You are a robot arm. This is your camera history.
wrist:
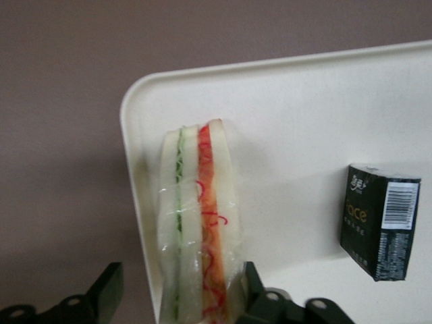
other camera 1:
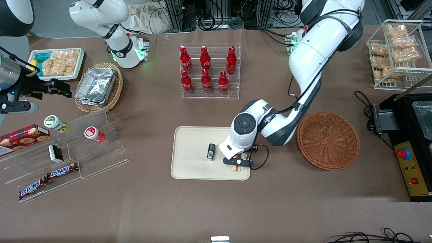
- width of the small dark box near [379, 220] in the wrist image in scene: 54mm
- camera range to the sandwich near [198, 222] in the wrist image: 160mm
